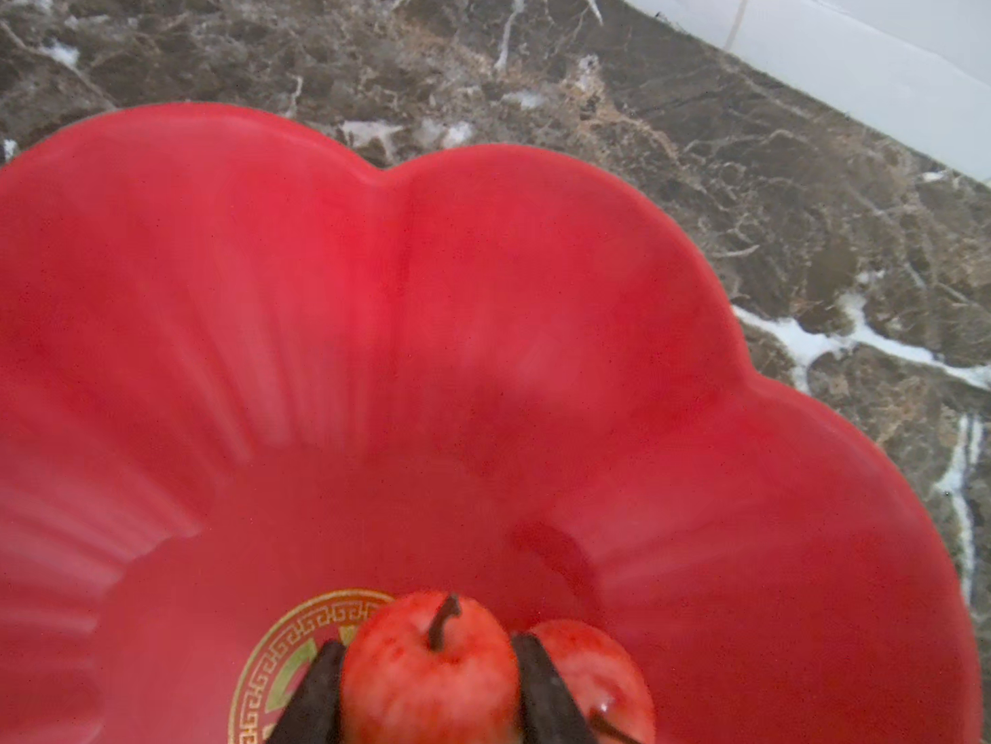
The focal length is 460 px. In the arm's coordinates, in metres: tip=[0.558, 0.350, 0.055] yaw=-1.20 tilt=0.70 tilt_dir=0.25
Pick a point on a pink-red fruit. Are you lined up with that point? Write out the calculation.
Pink-red fruit: at (427, 705)
Spot straight below the gripper: (432, 665)
Gap right in the picture ≈ -0.003 m
Gap up in the picture ≈ 0.001 m
Picture right, in the arm's axes = (cos(yaw), sin(yaw)) = (cos(-1.20), sin(-1.20)) = (0.362, -0.932)
Picture up, in the arm's axes = (-sin(yaw), cos(yaw)) = (0.932, 0.362)
Move = gap right · picture right + gap up · picture up = -0.003 · (0.362, -0.932) + 0.001 · (0.932, 0.362) = (0.000, 0.003) m
New position = tip + move = (0.558, 0.350) + (0.000, 0.003) = (0.558, 0.353) m
Distance to move = √(0.000² + 0.003²) = 0.003 m
Lined up (within 0.02 m)? 0.003 < 0.02, so yes
